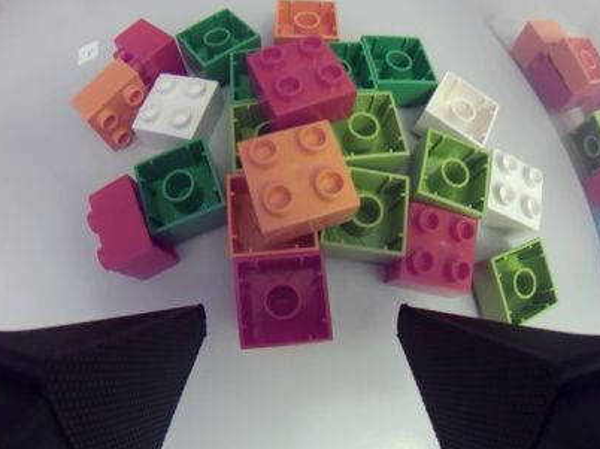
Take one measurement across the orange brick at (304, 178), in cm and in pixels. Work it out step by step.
True span ~ 2.9 cm
Edge pixels: (251, 193), (345, 168)
Span in the image = sqrt((345 - 251)**2 + (193 - 168)**2) = 97 px
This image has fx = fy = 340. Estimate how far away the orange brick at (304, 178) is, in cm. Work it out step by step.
Depth = focal length * true span / span in the image = 340 * 2.9 / 97 = 10.2 cm
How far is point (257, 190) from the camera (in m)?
0.102
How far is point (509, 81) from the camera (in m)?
0.174
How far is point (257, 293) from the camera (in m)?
0.119
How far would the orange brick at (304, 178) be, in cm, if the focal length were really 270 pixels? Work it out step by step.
Depth = focal length * true span / span in the image = 270 * 2.9 / 97 = 8.1 cm
